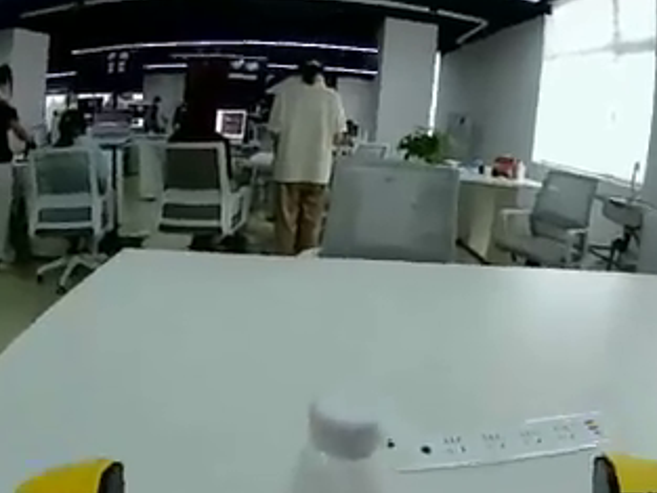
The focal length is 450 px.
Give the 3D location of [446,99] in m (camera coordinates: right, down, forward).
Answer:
(1.620, -2.081, 5.836)

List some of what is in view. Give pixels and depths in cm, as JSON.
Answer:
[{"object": "white desk", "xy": [303, 338], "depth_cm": 57.1}, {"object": "white power strip", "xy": [496, 439], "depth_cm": 37.9}]

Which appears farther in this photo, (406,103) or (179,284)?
(406,103)

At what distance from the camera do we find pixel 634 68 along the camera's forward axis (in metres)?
2.616

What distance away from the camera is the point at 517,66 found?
449.0 cm

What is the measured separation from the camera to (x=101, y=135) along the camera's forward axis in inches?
117.03

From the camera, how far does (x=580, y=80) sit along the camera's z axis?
3.349m

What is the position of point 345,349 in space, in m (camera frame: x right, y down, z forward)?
(0.021, 0.129, 0.548)

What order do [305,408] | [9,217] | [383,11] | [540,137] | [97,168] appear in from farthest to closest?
1. [383,11]
2. [540,137]
3. [9,217]
4. [97,168]
5. [305,408]

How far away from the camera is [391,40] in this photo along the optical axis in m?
5.213

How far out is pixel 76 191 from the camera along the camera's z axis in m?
2.416

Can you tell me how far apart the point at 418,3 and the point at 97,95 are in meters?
3.861

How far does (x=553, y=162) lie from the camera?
3.847 meters

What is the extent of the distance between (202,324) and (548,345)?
1.632 feet

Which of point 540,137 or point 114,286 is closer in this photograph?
point 114,286

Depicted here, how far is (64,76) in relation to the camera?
5226 mm

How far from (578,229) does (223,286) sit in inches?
99.21

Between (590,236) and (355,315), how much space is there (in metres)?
2.819
